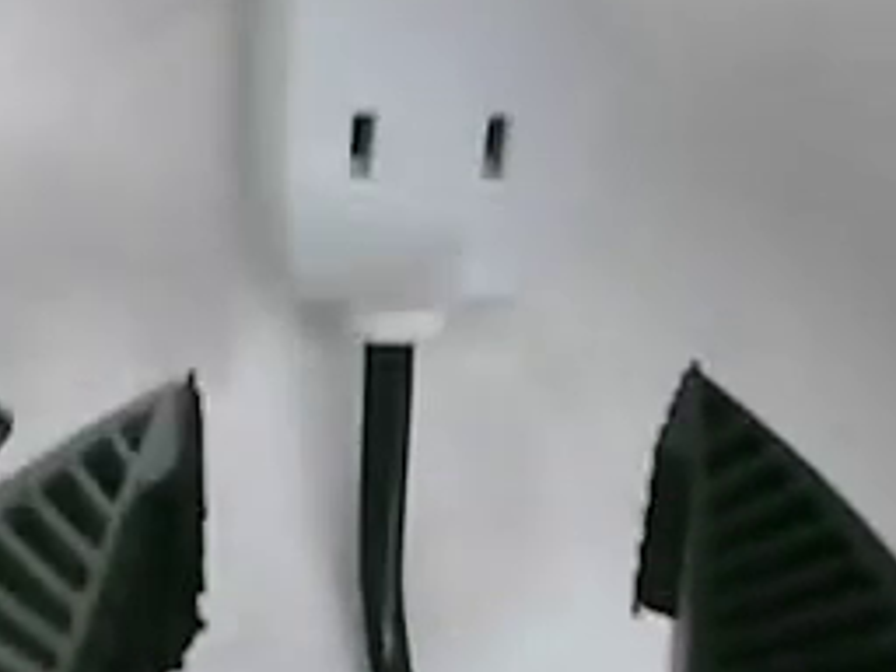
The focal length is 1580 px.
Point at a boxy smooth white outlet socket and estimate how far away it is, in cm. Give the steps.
Position in the image: (421, 47)
Edges: (261, 44), (593, 58)
Size in the image = √((593 − 261)² + (58 − 44)²) = 332 px
True size ≈ 3.4 cm
Depth = focal length × true size / size in the image = 1580 × 3.4 / 332 = 16.2 cm
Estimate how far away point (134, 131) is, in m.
0.163
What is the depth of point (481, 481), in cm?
18.6
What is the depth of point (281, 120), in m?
0.163
